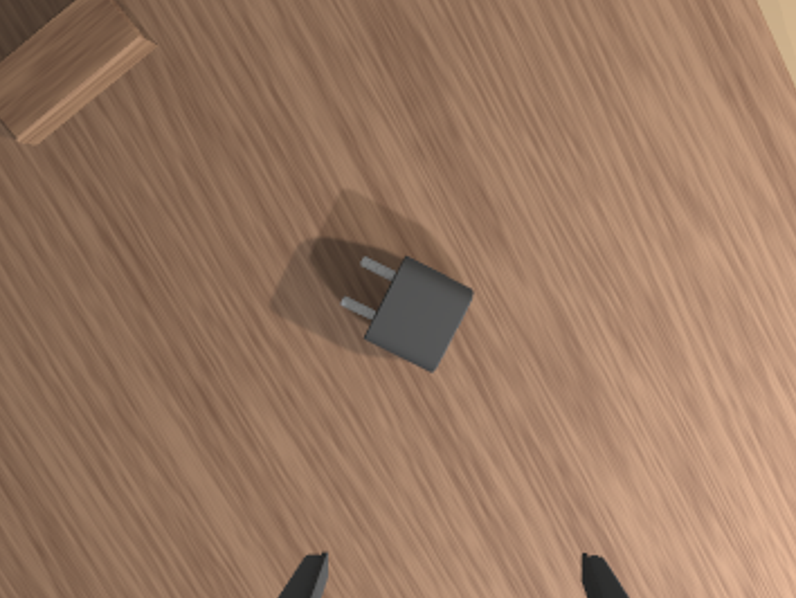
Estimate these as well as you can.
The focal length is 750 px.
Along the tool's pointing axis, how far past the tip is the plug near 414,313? Looks like 138 mm.
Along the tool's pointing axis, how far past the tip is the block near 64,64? Looks like 140 mm.
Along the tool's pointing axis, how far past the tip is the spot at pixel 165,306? Looks like 158 mm.
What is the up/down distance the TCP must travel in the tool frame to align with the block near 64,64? 138 mm up in the wrist view.
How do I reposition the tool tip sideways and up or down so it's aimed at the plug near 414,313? Correction is 17 mm left and 38 mm up.
